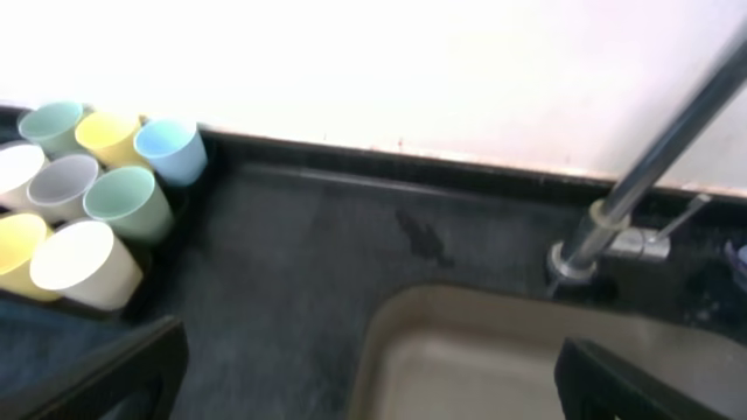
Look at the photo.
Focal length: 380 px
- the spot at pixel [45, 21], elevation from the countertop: 0.186 m
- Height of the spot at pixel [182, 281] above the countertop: 0.000 m
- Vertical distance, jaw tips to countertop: 0.315 m
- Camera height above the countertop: 0.415 m
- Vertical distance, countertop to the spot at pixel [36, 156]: 0.087 m
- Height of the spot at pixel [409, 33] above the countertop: 0.205 m
